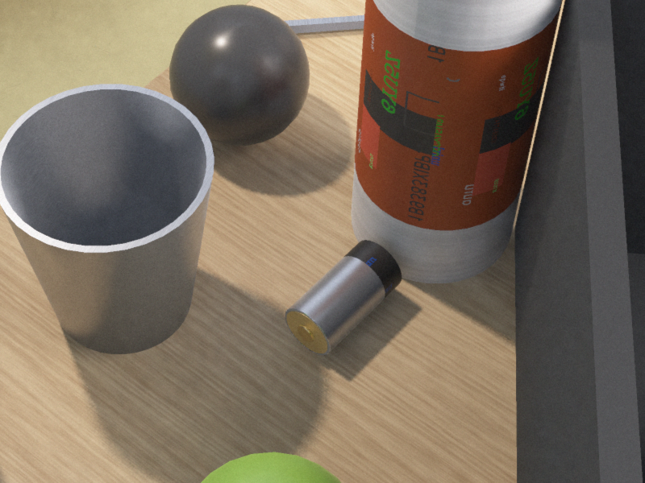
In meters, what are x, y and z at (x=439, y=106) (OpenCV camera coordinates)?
(0.046, -0.053, 0.562)

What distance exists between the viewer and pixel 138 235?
65.6 centimetres

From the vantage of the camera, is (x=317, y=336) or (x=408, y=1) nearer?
(x=408, y=1)

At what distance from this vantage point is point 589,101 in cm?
49.5

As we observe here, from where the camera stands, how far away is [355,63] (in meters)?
0.738

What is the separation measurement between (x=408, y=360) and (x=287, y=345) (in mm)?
53

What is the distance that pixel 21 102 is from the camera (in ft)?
6.123

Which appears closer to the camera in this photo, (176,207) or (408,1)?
(408,1)

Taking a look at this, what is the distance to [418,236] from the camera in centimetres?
63.0

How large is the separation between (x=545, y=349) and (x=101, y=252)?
0.562 ft

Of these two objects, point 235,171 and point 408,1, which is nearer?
point 408,1

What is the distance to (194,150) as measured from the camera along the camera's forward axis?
594 mm

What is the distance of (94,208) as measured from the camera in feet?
2.104

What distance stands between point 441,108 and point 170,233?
0.116 meters

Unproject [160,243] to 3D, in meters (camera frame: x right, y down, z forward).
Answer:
(-0.062, 0.001, 0.556)

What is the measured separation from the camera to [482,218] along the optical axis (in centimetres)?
62.3

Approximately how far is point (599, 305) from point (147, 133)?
0.240 m
